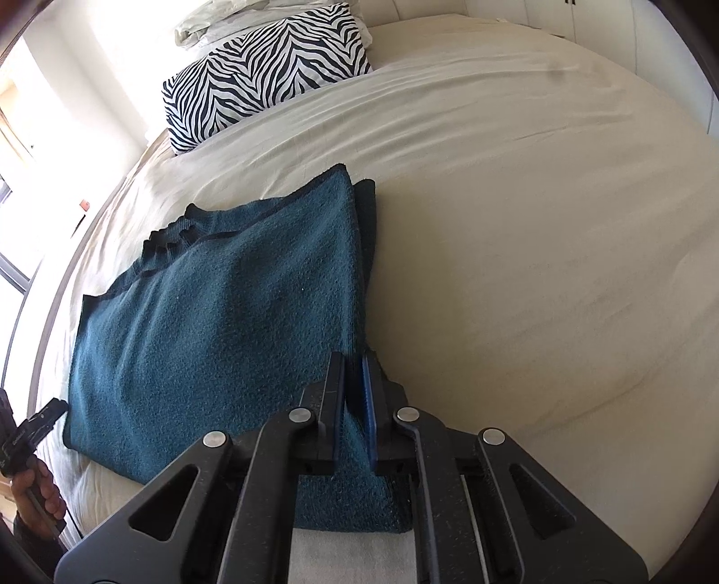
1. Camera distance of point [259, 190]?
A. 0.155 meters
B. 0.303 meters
B. 0.303 meters
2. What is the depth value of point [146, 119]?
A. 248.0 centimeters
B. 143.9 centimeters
B. 143.9 centimeters
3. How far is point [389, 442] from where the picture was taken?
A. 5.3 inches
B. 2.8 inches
B. 2.8 inches
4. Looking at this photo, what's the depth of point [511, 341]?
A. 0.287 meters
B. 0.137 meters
B. 0.137 meters
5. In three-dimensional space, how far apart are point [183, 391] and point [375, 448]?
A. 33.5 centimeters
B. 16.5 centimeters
B. 16.5 centimeters
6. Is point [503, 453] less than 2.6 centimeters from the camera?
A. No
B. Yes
A. No
